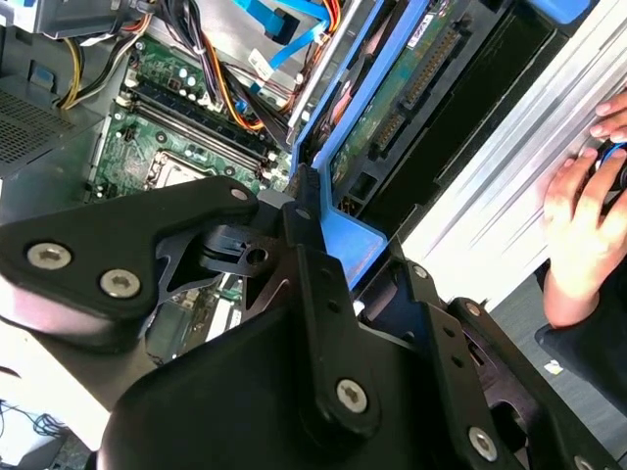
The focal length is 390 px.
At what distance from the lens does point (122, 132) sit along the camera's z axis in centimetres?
38.4

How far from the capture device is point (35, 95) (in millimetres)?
360

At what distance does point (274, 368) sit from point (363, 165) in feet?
0.298

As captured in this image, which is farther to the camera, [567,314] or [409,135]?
[567,314]

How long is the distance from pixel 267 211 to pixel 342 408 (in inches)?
2.64

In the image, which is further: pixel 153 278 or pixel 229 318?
pixel 229 318

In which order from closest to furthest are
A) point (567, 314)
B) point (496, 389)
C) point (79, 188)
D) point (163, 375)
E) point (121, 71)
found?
1. point (163, 375)
2. point (496, 389)
3. point (121, 71)
4. point (79, 188)
5. point (567, 314)

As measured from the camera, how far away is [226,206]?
0.102 meters

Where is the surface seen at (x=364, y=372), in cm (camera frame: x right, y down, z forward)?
(1.0, 2.6, 7.3)

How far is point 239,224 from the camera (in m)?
0.104

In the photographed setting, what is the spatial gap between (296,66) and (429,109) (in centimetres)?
23.9

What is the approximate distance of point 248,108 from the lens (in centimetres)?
34.1

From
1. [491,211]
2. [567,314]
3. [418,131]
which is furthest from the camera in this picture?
[567,314]

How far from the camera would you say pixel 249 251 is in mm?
109

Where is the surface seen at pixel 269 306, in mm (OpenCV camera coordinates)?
(-11, 19, 99)

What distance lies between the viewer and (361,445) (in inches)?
2.51

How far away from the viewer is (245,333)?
7.6 cm

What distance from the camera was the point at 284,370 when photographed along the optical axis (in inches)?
2.86

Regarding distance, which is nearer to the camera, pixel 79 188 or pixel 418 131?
pixel 418 131

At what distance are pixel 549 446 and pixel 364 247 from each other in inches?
2.94

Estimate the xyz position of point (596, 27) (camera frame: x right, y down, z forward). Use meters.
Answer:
(0.259, -0.186, 0.350)

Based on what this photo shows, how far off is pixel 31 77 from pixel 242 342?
426 mm
